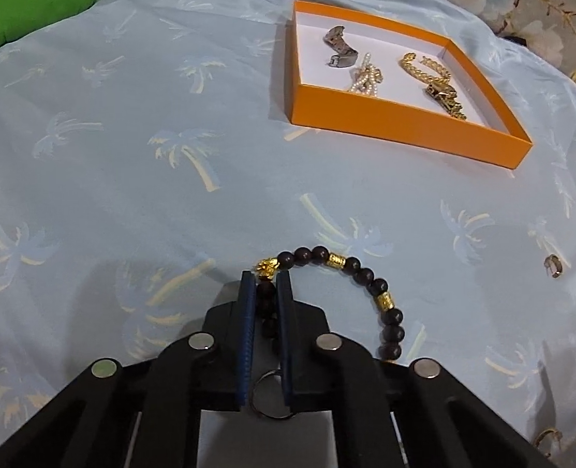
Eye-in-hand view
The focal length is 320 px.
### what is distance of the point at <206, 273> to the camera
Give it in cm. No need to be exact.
13cm.

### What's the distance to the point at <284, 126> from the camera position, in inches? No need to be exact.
8in.

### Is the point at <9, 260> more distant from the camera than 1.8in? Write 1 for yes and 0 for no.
1

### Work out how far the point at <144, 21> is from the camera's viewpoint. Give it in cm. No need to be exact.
25cm.

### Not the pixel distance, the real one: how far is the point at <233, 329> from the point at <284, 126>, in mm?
147mm.

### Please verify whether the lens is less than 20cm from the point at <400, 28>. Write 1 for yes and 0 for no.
0

